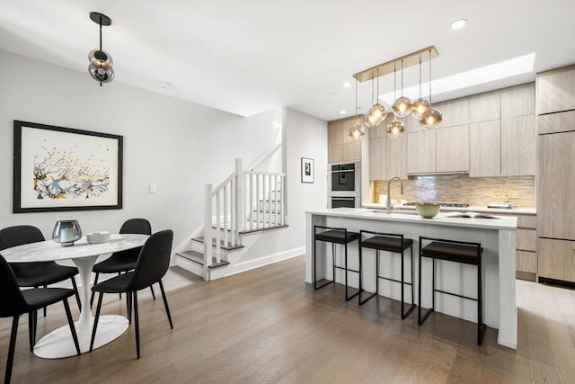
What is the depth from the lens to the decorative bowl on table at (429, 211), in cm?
257.2
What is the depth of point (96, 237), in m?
2.253
